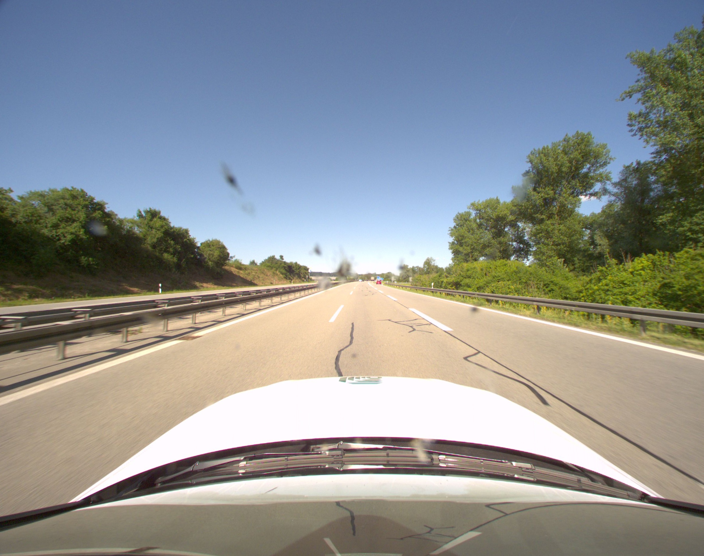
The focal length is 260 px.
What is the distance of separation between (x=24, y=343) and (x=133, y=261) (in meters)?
35.6

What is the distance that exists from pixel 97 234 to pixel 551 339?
35960 millimetres

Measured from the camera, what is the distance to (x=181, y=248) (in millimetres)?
38962

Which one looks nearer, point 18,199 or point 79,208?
point 79,208

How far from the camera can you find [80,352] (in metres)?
5.58

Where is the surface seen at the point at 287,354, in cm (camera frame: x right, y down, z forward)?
(-142, 158, 539)

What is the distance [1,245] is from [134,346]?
2612 cm

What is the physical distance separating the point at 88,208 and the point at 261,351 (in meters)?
33.7

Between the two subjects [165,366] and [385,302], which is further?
[385,302]

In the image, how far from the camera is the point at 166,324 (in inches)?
347

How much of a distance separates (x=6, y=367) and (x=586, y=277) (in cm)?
3036

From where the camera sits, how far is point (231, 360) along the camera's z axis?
5047mm

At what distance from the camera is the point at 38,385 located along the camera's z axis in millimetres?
3939

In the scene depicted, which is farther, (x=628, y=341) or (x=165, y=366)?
(x=628, y=341)

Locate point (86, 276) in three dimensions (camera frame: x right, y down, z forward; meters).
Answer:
(-25.82, -0.01, 25.15)

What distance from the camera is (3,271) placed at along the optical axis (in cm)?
1935

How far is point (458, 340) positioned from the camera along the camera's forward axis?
21.0ft

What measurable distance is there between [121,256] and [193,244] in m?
14.5

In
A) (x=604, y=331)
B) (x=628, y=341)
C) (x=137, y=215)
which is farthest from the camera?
(x=137, y=215)

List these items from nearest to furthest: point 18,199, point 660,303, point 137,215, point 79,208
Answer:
point 660,303 < point 79,208 < point 18,199 < point 137,215

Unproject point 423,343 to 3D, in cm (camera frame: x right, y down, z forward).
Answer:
(156, 155, 622)

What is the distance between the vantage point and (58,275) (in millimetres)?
22747

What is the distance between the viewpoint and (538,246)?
61.7 meters
